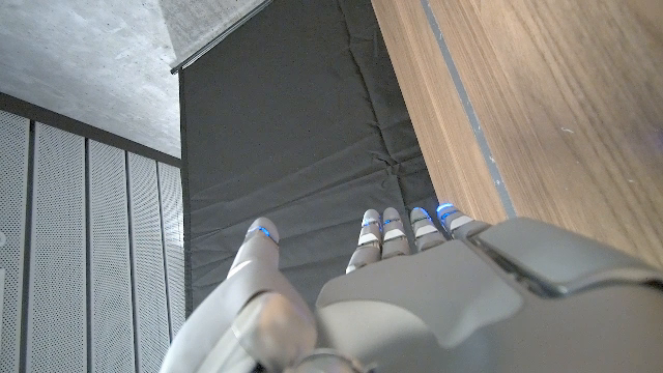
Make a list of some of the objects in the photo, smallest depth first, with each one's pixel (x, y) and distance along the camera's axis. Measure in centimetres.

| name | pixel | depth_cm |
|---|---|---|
| brown wooden panel | [458, 171] | 34.0 |
| black fabric backdrop | [298, 119] | 76.9 |
| white perforated panel | [112, 328] | 114.8 |
| white perforated panel | [151, 313] | 133.3 |
| white perforated panel | [170, 180] | 167.5 |

